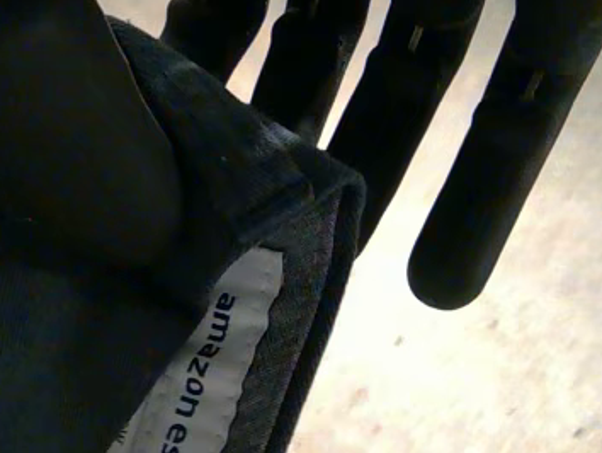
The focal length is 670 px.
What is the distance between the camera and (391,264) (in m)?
0.899

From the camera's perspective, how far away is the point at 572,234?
3.126 ft

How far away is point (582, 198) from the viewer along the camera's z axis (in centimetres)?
99.6

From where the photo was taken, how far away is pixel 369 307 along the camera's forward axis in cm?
85.9

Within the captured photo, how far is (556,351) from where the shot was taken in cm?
84.9

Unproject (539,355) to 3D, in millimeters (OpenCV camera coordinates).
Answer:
(294, 160, 843)

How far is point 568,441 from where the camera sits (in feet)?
2.572

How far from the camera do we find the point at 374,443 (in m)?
0.760

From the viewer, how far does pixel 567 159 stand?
1.033 metres

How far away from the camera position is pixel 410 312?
33.92 inches

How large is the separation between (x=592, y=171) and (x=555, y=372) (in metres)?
0.344

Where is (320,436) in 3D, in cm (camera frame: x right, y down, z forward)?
(2.2, 24.1, 75.6)

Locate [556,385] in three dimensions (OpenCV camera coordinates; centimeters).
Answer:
(30.8, 19.3, 82.3)
